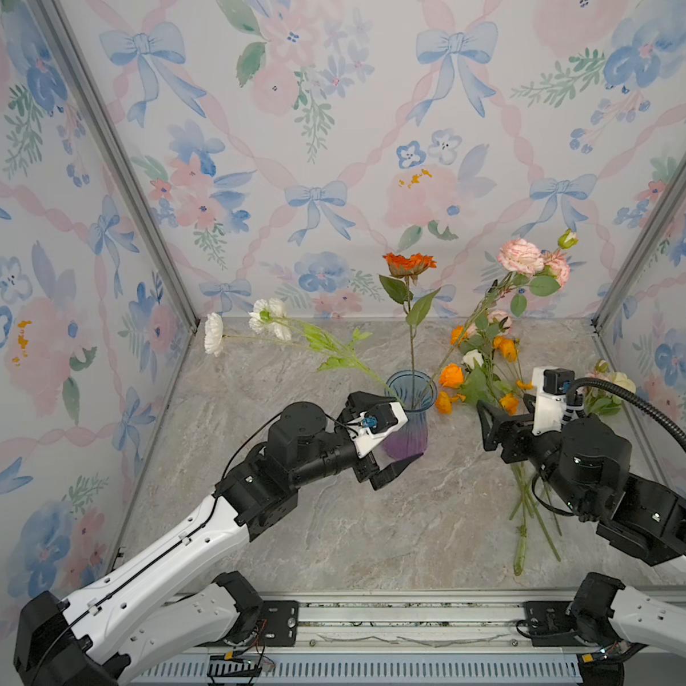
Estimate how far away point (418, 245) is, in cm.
108.7
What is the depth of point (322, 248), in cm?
107.9
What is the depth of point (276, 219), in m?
1.021
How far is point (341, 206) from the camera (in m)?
0.997
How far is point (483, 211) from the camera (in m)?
1.014
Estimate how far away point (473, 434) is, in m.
1.008
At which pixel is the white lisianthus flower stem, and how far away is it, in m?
(271, 324), 0.703 m
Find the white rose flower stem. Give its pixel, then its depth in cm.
(468, 357), 110.6 cm
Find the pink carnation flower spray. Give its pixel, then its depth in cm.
(523, 266), 70.3 cm
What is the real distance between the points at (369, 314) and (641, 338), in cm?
72.6
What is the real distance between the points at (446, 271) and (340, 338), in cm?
34.1
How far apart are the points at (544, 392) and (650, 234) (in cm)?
71.0
